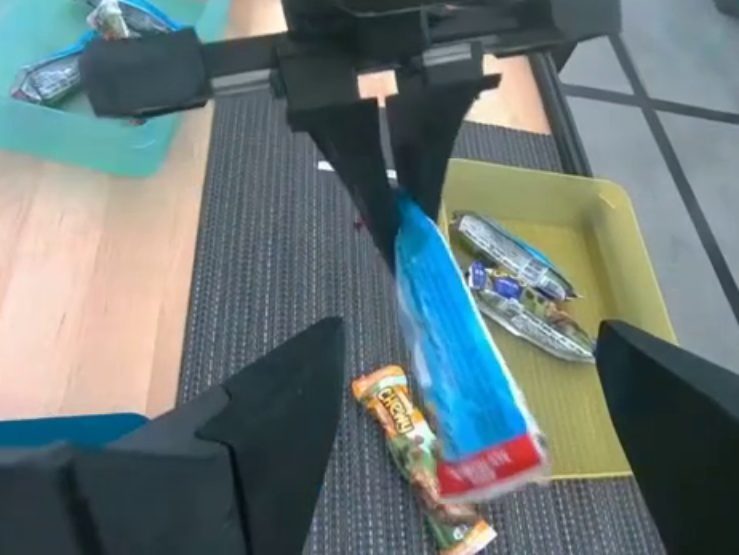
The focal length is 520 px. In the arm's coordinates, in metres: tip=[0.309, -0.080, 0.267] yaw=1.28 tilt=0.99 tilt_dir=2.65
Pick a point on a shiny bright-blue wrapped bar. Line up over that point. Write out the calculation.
Shiny bright-blue wrapped bar: at (456, 371)
Spot straight below the gripper: (314, 529)
Gap right in the picture ≈ 0.012 m
Gap up in the picture ≈ 0.014 m
Picture right, in the arm's axes = (cos(yaw), sin(yaw)) = (cos(1.28), sin(1.28)) = (0.287, 0.958)
Picture up, in the arm's axes = (-sin(yaw), cos(yaw)) = (-0.958, 0.287)
Move = gap right × picture right + gap up × picture up = 0.012 × (0.287, 0.958) + 0.014 × (-0.958, 0.287) = (-0.010, 0.016) m
Goal = tip + move = (0.309, -0.080) + (-0.010, 0.016) = (0.299, -0.064) m
Distance to move = √((-0.010)² + 0.016²) = 0.019 m
Lined up before moving (within 0.02 m)? 0.019 < 0.02, so yes
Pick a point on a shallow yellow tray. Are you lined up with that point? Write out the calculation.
Shallow yellow tray: at (603, 243)
Spot straight below the gripper: (314, 529)
Gap right in the picture ≈ 0.238 m
Gap up in the picture ≈ 0.248 m
Picture right, in the arm's axes = (cos(yaw), sin(yaw)) = (cos(1.28), sin(1.28)) = (0.287, 0.958)
Picture up, in the arm's axes = (-sin(yaw), cos(yaw)) = (-0.958, 0.287)
Move = gap right × picture right + gap up × picture up = 0.238 × (0.287, 0.958) + 0.248 × (-0.958, 0.287) = (-0.169, 0.299) m
Goal = tip + move = (0.309, -0.080) + (-0.169, 0.299) = (0.140, 0.219) m
Distance to move = √((-0.169)² + 0.299²) = 0.343 m
Lined up (within 0.02 m)? 0.343 ≥ 0.02, so no
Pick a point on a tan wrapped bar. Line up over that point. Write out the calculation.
Tan wrapped bar: at (421, 453)
Spot straight below the gripper: (314, 529)
Gap right in the picture ≈ 0.064 m
Gap up in the picture ≈ 0.045 m
Picture right, in the arm's axes = (cos(yaw), sin(yaw)) = (cos(1.28), sin(1.28)) = (0.287, 0.958)
Picture up, in the arm's axes = (-sin(yaw), cos(yaw)) = (-0.958, 0.287)
Move = gap right × picture right + gap up × picture up = 0.064 × (0.287, 0.958) + 0.045 × (-0.958, 0.287) = (-0.025, 0.074) m
Goal = tip + move = (0.309, -0.080) + (-0.025, 0.074) = (0.284, -0.006) m
Distance to move = √((-0.025)² + 0.074²) = 0.078 m
Lined up before moving (within 0.02 m)? 0.078 ≥ 0.02, so no
